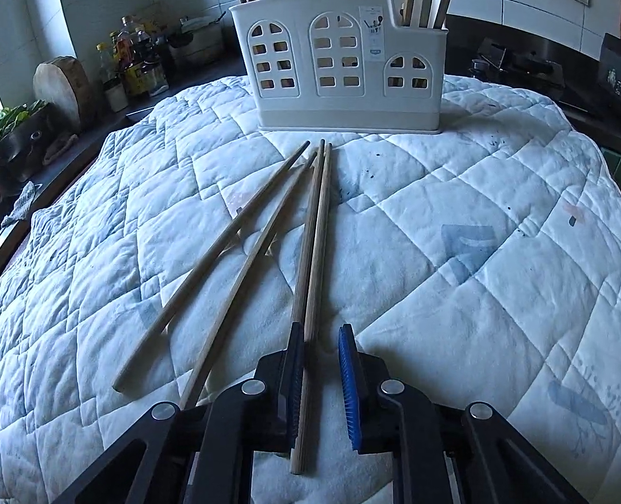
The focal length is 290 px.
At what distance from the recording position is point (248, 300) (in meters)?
0.154

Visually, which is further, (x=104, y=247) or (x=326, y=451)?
(x=104, y=247)

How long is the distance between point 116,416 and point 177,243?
12.4 cm

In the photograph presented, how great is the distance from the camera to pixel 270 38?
0.693ft

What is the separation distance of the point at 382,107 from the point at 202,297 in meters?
0.222

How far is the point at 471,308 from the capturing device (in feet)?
0.435

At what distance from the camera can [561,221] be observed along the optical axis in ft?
0.519

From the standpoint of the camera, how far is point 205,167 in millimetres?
259

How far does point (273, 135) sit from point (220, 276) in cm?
17.6

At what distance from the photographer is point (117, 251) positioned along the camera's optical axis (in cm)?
20.0

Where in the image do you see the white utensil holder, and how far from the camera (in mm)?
(338, 64), 218 mm

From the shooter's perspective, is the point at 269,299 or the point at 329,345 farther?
the point at 269,299

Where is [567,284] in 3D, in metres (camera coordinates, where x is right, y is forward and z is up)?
(0.157, 0.127, -0.019)

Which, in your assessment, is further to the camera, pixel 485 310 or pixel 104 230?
pixel 104 230

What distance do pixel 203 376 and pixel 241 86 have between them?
1.586ft

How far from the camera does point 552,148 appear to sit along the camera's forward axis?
0.725 feet

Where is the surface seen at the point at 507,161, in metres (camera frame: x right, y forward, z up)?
(0.176, 0.211, 0.084)

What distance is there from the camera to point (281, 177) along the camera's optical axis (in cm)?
22.2

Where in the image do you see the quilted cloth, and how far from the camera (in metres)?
[484, 231], 0.164 metres
